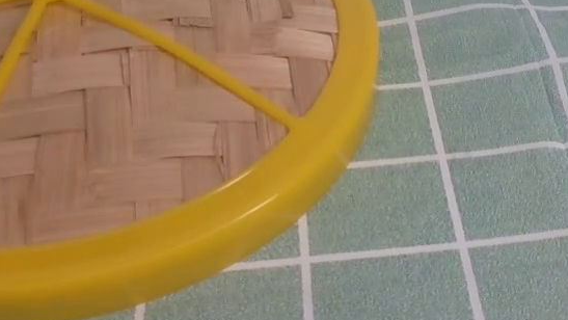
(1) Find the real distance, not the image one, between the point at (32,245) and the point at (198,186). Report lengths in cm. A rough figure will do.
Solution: 5 cm
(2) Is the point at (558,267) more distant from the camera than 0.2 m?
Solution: yes
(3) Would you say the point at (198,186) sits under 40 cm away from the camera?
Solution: yes
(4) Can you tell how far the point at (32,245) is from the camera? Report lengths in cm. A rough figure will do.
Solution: 28 cm
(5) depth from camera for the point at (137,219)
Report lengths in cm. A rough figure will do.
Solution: 28 cm
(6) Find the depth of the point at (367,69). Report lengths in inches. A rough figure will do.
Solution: 13 in
